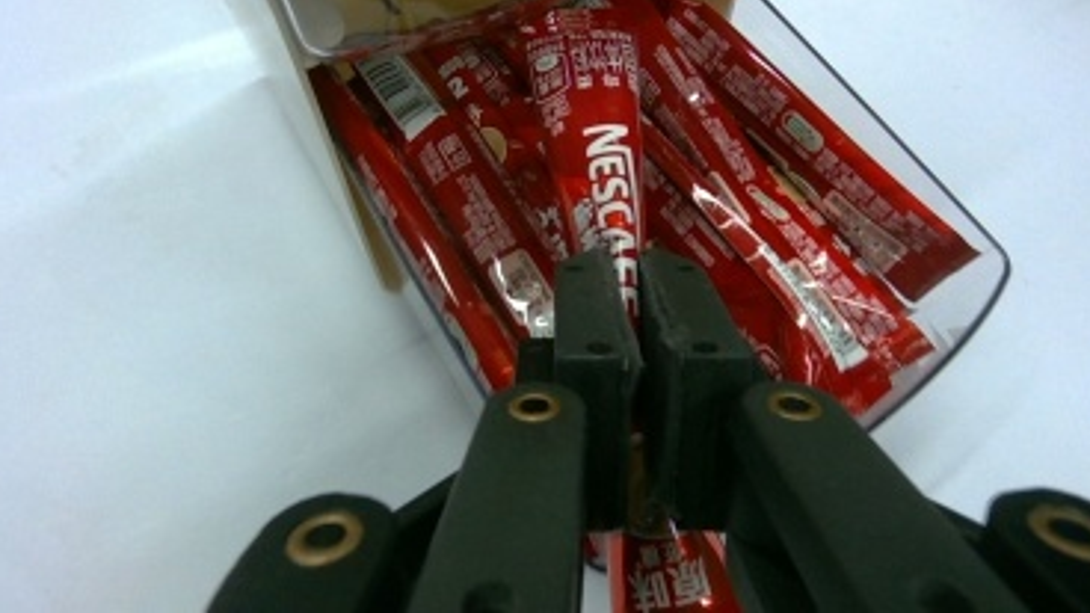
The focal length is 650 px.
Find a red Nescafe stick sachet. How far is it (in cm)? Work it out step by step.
Location: (913, 250)
Edge pixels: (770, 154), (818, 106)
Size in the image = √((818 − 770)² + (154 − 106)²) = 68 px
Actual size ≈ 1.8 cm
Depth = focal length × actual size / size in the image = 650 × 1.8 / 68 = 17.2 cm
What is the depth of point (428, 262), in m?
0.14
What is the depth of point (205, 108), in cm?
27.2
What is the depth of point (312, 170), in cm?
25.1
